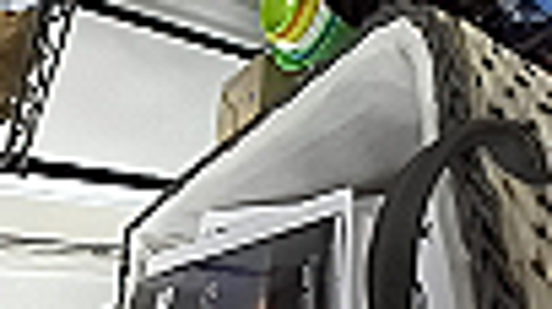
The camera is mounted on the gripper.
**Question:** What's the depth to point (251, 40) (inches)? Tell me briefly.
**Answer:** 41.1 in.

**Question:** Which of point (148, 67) or point (267, 2) is the shorter distance from the camera? Answer in a sentence.
**Answer:** Point (267, 2) is closer.

**Question:** Check the photo: how much farther is point (213, 78) than point (267, 73) (inches)? Answer in a sentence.
**Answer:** Point (213, 78) is 11.6 in farther back.

**Question:** Along the viewing direction, how far away is point (110, 100) (inches)? Tell me briefly.
**Answer:** 45.1 in from the camera.

**Question:** Point (67, 105) is less than 19 in from camera, true?
**Answer:** No.

**Question:** If you measured straight from point (213, 78) to point (267, 2) with a ruler, what would you get (inches)? Tell me briefly.
**Answer:** roughly 15.1 in

